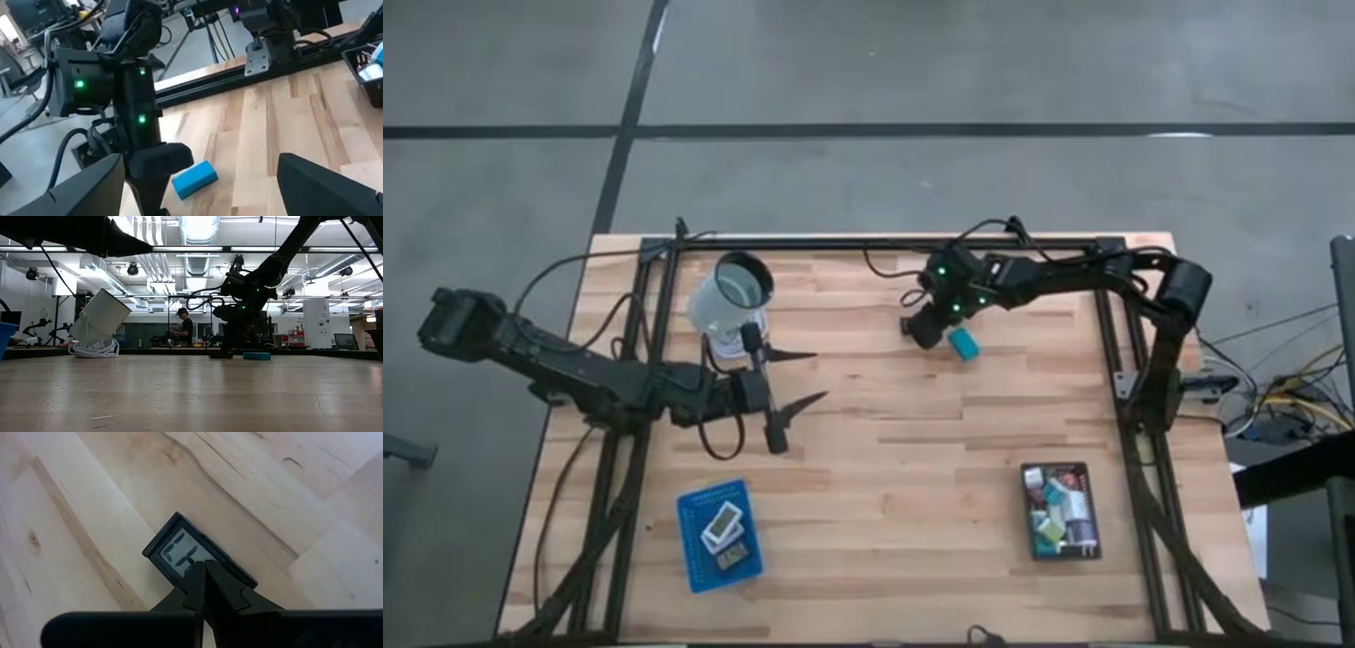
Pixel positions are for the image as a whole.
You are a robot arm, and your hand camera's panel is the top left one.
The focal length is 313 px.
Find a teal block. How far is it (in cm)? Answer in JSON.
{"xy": [193, 178], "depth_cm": 44.0}
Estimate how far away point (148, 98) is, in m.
0.38
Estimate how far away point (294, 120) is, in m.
0.48
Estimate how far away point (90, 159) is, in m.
0.36
